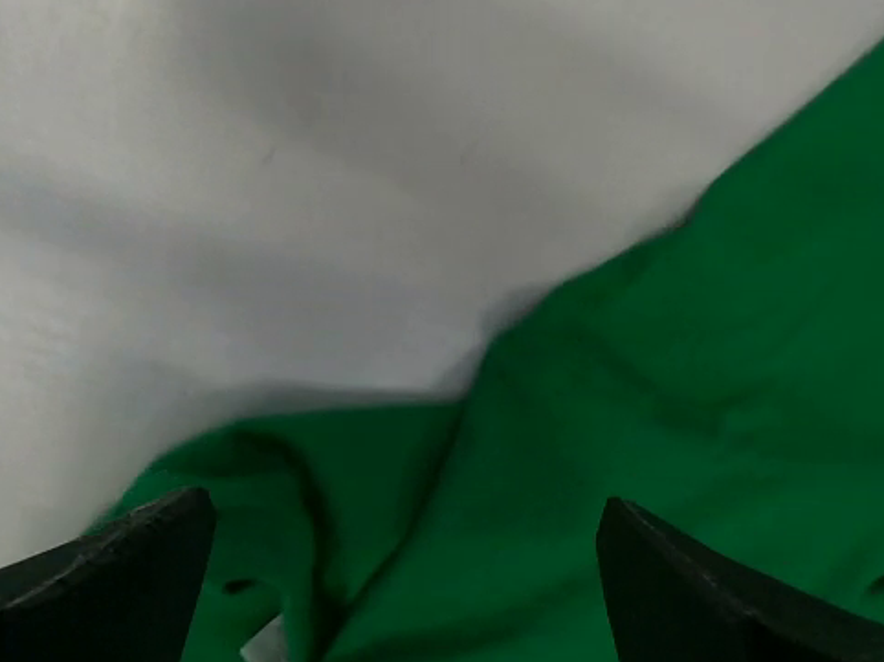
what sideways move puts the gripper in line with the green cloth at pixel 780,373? Right 12.2 centimeters
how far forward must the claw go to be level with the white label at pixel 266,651 1.0 centimeters
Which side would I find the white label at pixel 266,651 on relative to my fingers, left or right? Left
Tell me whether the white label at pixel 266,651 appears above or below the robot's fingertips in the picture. Below
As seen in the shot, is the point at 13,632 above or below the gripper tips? Below
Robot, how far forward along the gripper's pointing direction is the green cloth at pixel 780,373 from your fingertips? 8.5 centimeters
